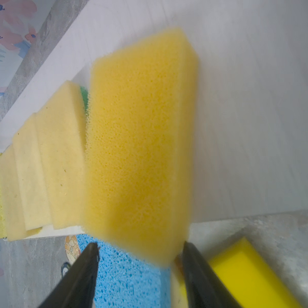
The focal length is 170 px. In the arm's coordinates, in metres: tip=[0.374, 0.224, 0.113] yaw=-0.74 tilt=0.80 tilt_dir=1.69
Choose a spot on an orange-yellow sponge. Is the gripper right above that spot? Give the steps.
Orange-yellow sponge: at (138, 146)
Where the gripper would land: (138, 252)
Error right in the image ≈ 0.000 m
Error up in the image ≈ 0.054 m
Image right, in the arm's axes = (cos(yaw), sin(yaw)) = (cos(-0.74), sin(-0.74)) = (0.738, -0.674)
Image up, in the arm's axes = (-sin(yaw), cos(yaw)) = (0.674, 0.738)
Move = error right × image right + error up × image up = 0.000 × (0.738, -0.674) + 0.054 × (0.674, 0.738) = (0.036, 0.040) m
Goal = tip + move = (0.374, 0.224) + (0.036, 0.040) = (0.410, 0.264) m
Distance to move = √(0.036² + 0.040²) = 0.054 m
Lined up (within 0.02 m)? 0.054 ≥ 0.02, so no
